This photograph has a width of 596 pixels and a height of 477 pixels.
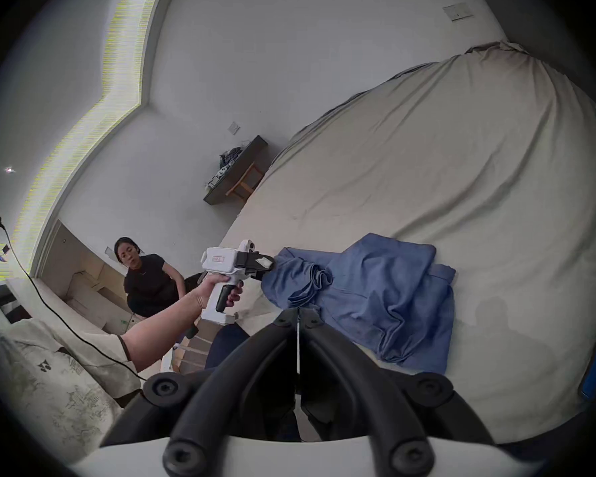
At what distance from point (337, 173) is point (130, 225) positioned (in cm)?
239.1

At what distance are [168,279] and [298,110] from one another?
1742 millimetres

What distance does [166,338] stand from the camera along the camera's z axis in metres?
0.37

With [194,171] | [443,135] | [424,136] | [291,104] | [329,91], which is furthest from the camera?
[194,171]

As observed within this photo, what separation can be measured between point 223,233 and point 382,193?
232.9 cm

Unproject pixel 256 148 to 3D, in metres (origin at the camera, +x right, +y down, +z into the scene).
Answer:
(-0.409, -0.889, 1.724)

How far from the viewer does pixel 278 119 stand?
1.50 metres

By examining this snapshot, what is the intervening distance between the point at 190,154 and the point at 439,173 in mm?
2659

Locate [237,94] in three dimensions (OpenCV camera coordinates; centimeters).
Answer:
(-54.8, -130.5, 134.2)

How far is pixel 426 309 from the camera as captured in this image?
199 millimetres

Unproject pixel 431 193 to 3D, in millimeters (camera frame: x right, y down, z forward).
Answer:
(268, -87, 312)

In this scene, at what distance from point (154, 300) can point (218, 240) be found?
132.0 centimetres

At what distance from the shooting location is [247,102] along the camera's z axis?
1407mm

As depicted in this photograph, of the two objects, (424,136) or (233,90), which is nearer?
(424,136)

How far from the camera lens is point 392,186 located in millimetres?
405

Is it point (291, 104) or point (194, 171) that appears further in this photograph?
point (194, 171)

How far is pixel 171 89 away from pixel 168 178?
1.11 m

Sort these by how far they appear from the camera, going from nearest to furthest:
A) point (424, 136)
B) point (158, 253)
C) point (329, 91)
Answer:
point (424, 136) → point (329, 91) → point (158, 253)

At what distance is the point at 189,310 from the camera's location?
0.44m

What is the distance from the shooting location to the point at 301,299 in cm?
36.5

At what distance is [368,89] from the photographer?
0.97 m

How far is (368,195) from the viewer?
1.474ft
